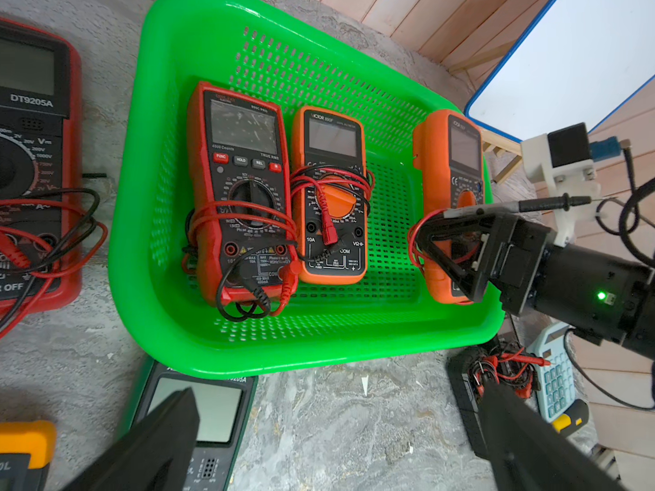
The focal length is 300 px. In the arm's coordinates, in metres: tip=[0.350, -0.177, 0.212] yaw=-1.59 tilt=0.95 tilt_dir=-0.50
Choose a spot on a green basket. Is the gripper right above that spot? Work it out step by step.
Green basket: at (215, 36)
Where the gripper would land: (242, 371)
Error right in the picture: about -0.041 m
Error up in the picture: about 0.226 m
Picture right, in the arm's axes = (cos(yaw), sin(yaw)) = (cos(-1.59), sin(-1.59)) = (-0.019, -1.000)
Picture up, in the arm's axes = (-sin(yaw), cos(yaw)) = (1.000, -0.019)
Move = error right * picture right + error up * picture up = -0.041 * (-0.019, -1.000) + 0.226 * (1.000, -0.019) = (0.227, 0.037) m
New position = tip + move = (0.350, -0.177) + (0.227, 0.037) = (0.577, -0.140) m
Length of the move = sqrt(0.227^2 + 0.037^2) = 0.230 m
Lined up (within 0.02 m)? 0.230 >= 0.02, so no
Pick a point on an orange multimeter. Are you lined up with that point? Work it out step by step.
Orange multimeter: at (326, 152)
Where the gripper would land: (242, 371)
Error right in the picture: about 0.076 m
Error up in the picture: about 0.184 m
Picture right, in the arm's axes = (cos(yaw), sin(yaw)) = (cos(-1.59), sin(-1.59)) = (-0.019, -1.000)
Picture up, in the arm's axes = (-sin(yaw), cos(yaw)) = (1.000, -0.019)
Move = error right * picture right + error up * picture up = 0.076 * (-0.019, -1.000) + 0.184 * (1.000, -0.019) = (0.183, -0.079) m
New position = tip + move = (0.350, -0.177) + (0.183, -0.079) = (0.533, -0.256) m
Length of the move = sqrt(0.183^2 + (-0.079)^2) = 0.199 m
Lined up (within 0.02 m)? 0.199 >= 0.02, so no
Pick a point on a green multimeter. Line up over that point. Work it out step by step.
Green multimeter: at (224, 398)
Where the gripper would land: (242, 371)
Error right in the picture: about 0.009 m (as if seen from straight overhead; perspective puts the point's pixel left of the landing spot)
Error up in the picture: about -0.023 m
Picture right, in the arm's axes = (cos(yaw), sin(yaw)) = (cos(-1.59), sin(-1.59)) = (-0.019, -1.000)
Picture up, in the arm's axes = (-sin(yaw), cos(yaw)) = (1.000, -0.019)
Move = error right * picture right + error up * picture up = 0.009 * (-0.019, -1.000) + (-0.023) * (1.000, -0.019) = (-0.023, -0.009) m
New position = tip + move = (0.350, -0.177) + (-0.023, -0.009) = (0.327, -0.186) m
Length of the move = sqrt((-0.023)^2 + (-0.009)^2) = 0.025 m
Lined up to begin with (within 0.02 m)? 0.025 >= 0.02, so no
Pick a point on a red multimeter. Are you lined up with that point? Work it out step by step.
Red multimeter: at (236, 135)
Where the gripper would land: (242, 371)
Error right in the picture: about -0.013 m
Error up in the picture: about 0.164 m
Picture right, in the arm's axes = (cos(yaw), sin(yaw)) = (cos(-1.59), sin(-1.59)) = (-0.019, -1.000)
Picture up, in the arm's axes = (-sin(yaw), cos(yaw)) = (1.000, -0.019)
Move = error right * picture right + error up * picture up = -0.013 * (-0.019, -1.000) + 0.164 * (1.000, -0.019) = (0.164, 0.010) m
New position = tip + move = (0.350, -0.177) + (0.164, 0.010) = (0.514, -0.167) m
Length of the move = sqrt(0.164^2 + 0.010^2) = 0.164 m
Lined up (within 0.02 m)? 0.164 >= 0.02, so no
